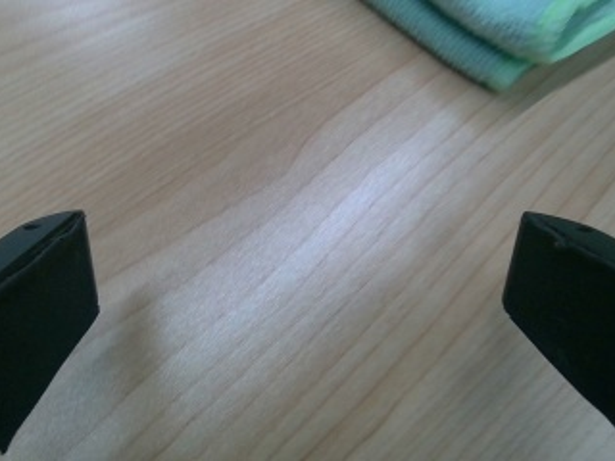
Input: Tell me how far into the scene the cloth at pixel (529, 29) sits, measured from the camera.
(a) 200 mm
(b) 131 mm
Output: (b) 131 mm
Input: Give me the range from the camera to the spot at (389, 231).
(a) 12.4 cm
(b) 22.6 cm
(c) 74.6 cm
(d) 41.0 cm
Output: (a) 12.4 cm
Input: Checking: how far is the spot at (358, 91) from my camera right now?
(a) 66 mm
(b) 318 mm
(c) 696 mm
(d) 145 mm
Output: (d) 145 mm
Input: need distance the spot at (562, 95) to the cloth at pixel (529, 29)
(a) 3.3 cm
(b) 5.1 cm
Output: (a) 3.3 cm
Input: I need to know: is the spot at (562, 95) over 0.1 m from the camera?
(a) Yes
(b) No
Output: (a) Yes
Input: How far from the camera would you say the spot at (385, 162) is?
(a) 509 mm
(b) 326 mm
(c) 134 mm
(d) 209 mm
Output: (c) 134 mm
